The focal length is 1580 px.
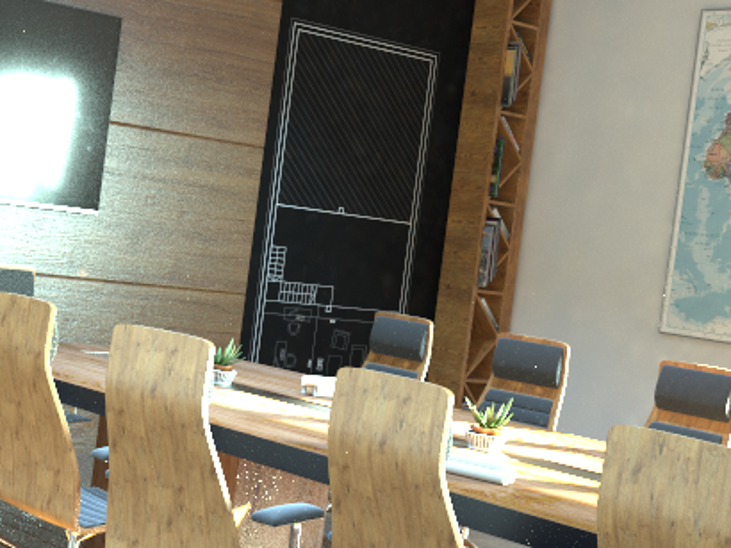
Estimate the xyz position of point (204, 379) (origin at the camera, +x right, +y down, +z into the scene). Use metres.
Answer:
(-0.44, 0.28, 4.25)

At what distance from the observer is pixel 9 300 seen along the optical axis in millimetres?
5220

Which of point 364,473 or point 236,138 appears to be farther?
point 236,138

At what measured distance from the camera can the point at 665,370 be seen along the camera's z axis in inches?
263

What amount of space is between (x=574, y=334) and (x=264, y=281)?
2.14 meters

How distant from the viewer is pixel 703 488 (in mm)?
3178

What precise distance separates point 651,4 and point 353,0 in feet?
6.36

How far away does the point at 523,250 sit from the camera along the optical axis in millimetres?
11149

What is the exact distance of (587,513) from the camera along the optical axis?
168 inches

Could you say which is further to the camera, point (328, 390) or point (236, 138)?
point (236, 138)

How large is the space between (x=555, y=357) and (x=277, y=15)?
3794 mm

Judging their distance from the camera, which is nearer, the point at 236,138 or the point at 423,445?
the point at 423,445

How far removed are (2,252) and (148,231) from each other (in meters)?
1.01

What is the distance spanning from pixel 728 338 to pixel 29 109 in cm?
444

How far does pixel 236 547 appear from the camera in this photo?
4312 mm

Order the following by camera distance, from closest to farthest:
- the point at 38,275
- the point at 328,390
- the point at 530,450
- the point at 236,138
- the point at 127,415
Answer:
the point at 127,415 → the point at 530,450 → the point at 328,390 → the point at 38,275 → the point at 236,138

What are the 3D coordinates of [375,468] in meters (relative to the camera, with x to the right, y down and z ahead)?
(0.02, 0.47, 3.87)

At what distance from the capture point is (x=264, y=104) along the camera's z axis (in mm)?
9977

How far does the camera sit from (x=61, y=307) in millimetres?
9100

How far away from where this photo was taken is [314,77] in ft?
34.0

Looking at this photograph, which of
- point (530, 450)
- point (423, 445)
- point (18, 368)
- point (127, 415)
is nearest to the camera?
point (423, 445)

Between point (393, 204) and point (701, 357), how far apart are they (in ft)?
7.63

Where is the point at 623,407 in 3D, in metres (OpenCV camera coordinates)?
(1.66, 0.87, 10.43)
